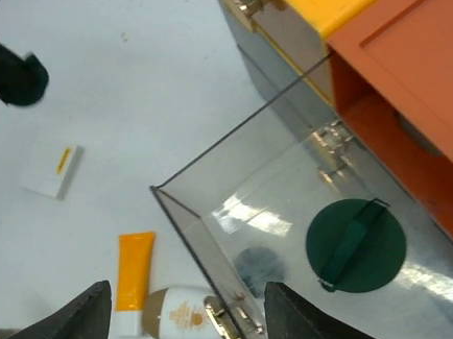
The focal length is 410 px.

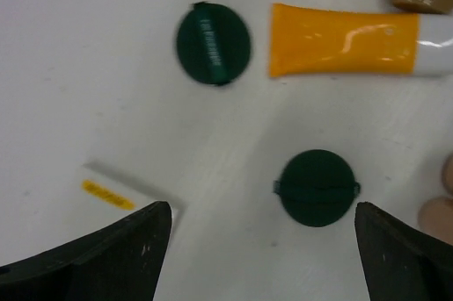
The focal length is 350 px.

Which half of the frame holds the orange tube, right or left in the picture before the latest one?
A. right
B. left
B

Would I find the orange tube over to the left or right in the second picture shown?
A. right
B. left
A

